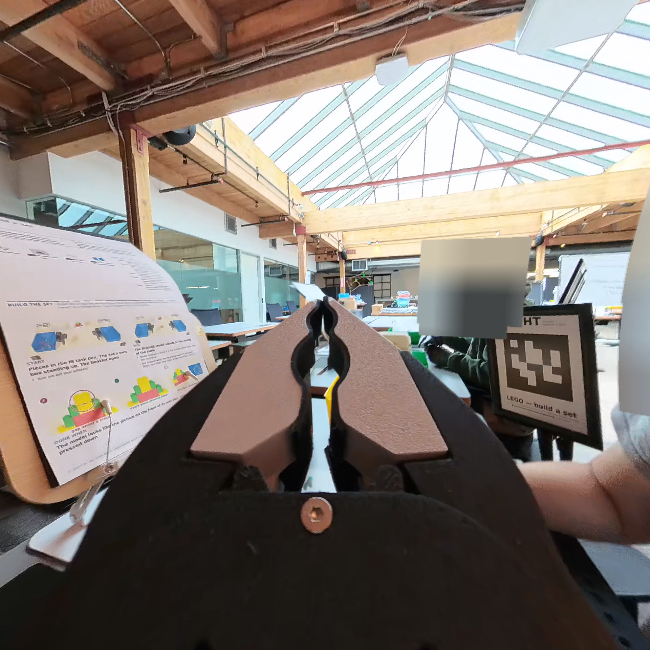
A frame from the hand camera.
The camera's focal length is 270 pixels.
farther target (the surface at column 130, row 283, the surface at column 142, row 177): the surface at column 142, row 177
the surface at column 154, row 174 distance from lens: 4.54 m
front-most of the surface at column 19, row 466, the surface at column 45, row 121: the surface at column 19, row 466
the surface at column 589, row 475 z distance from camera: 0.39 m
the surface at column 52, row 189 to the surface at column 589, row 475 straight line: 4.97 m
